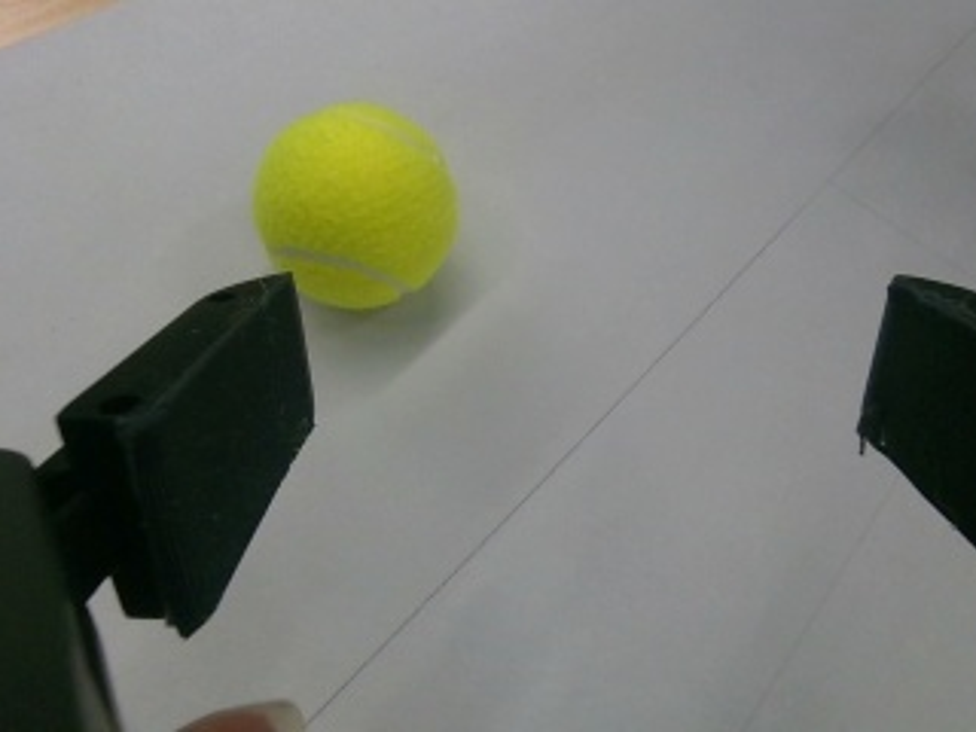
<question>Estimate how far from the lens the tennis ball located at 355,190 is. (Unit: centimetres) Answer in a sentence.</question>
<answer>Looking through the camera, the tennis ball located at 355,190 is about 19.3 centimetres away.</answer>
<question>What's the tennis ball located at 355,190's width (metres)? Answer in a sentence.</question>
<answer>A grasp on the tennis ball located at 355,190 requires a jaw opening of about 0.062 metres.</answer>
